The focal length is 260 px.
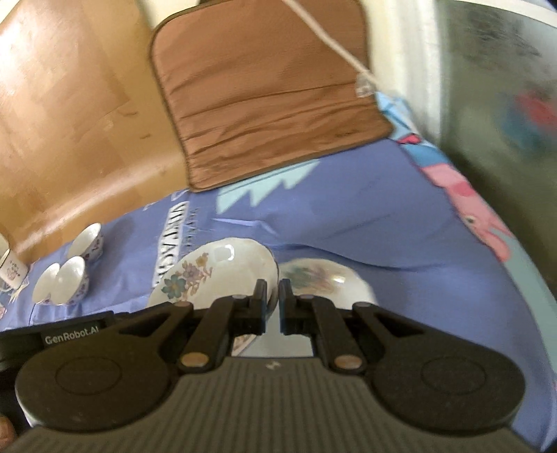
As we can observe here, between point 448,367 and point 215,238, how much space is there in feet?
0.98

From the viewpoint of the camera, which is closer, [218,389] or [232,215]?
[218,389]

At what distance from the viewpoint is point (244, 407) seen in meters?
0.04

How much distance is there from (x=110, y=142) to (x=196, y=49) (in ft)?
0.80

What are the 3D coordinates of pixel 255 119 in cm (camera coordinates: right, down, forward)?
(-2.5, -18.3, 42.6)

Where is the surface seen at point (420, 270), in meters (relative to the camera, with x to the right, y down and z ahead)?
(0.137, 0.042, 0.206)

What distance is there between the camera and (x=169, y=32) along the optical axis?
0.30m

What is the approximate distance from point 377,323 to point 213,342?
49 millimetres

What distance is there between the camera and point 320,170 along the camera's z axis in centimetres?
35.0

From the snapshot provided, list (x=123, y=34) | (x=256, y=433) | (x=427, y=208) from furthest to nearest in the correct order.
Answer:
(x=123, y=34), (x=427, y=208), (x=256, y=433)

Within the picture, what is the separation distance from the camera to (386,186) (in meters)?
0.29

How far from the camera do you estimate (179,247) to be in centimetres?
33.1

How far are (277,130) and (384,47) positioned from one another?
0.894 ft

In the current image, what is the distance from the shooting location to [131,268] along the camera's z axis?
0.33 meters

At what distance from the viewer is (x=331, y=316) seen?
0.08m

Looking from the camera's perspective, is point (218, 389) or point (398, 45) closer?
point (218, 389)

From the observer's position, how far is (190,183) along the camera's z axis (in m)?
0.45
